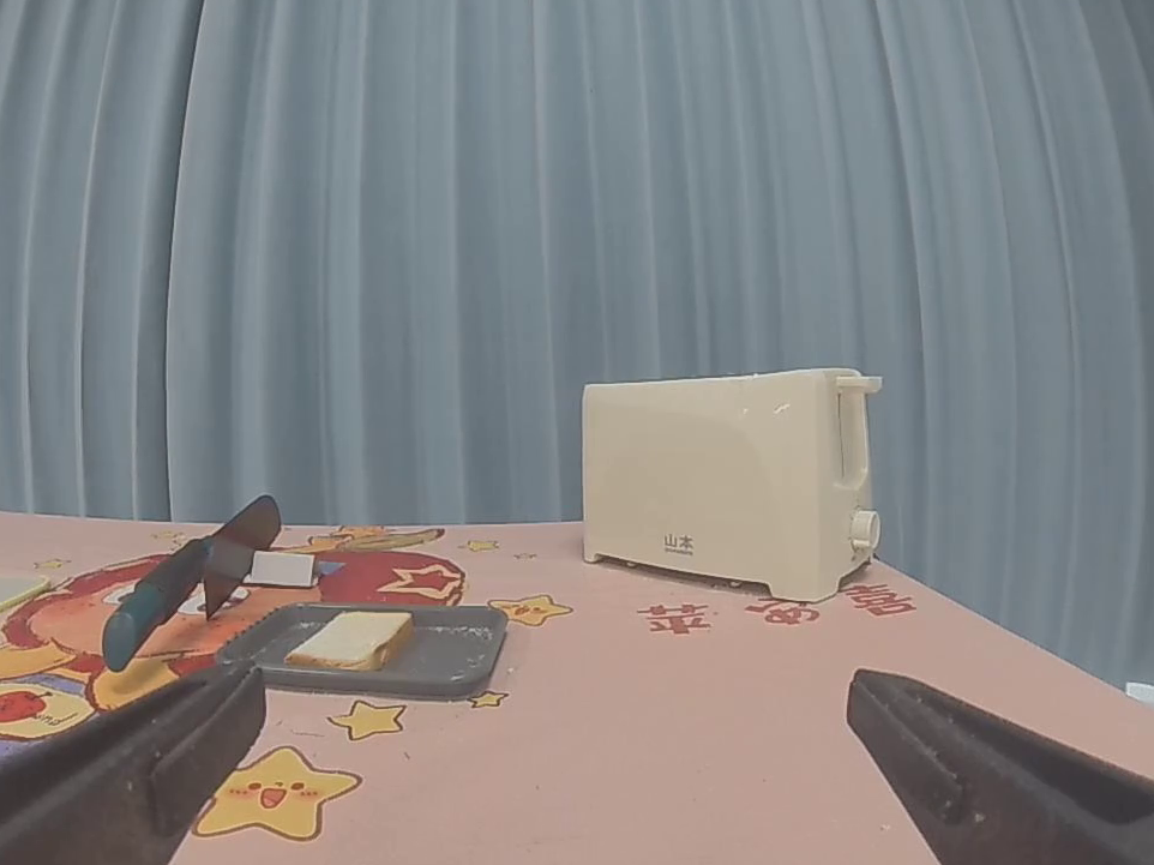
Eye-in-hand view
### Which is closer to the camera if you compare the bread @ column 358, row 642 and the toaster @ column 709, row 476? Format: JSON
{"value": "bread"}

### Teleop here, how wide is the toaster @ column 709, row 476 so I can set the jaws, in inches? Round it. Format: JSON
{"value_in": 6}

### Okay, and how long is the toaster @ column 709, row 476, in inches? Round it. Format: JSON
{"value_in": 9}

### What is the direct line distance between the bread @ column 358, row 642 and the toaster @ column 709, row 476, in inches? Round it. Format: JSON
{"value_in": 11}

